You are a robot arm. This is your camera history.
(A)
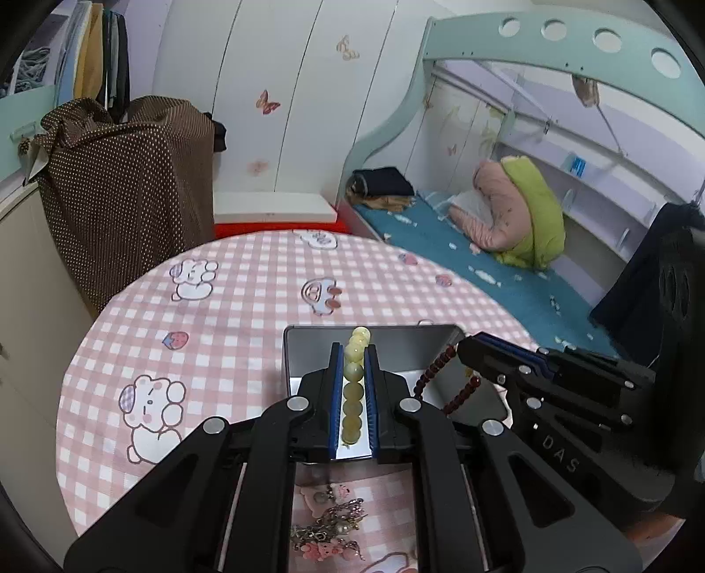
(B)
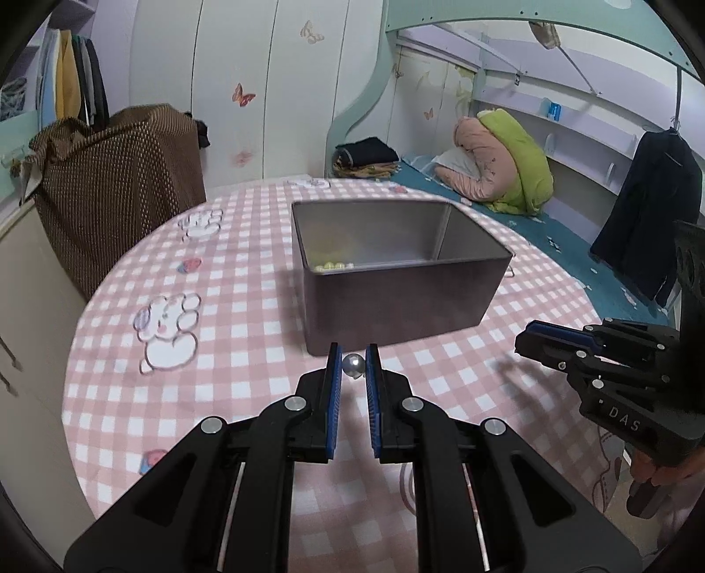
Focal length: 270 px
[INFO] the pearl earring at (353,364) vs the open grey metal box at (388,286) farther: the open grey metal box
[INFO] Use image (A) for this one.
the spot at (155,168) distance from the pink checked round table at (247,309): 52.4cm
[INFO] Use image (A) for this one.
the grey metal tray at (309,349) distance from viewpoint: 19.6cm
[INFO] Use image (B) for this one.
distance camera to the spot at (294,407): 7.6cm
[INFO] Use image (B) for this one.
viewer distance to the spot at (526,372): 16.8cm
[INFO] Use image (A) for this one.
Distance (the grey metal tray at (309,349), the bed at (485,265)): 120.4cm
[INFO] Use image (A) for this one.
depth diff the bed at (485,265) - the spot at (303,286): 86.8cm
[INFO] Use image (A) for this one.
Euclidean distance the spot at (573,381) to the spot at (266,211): 126.1cm
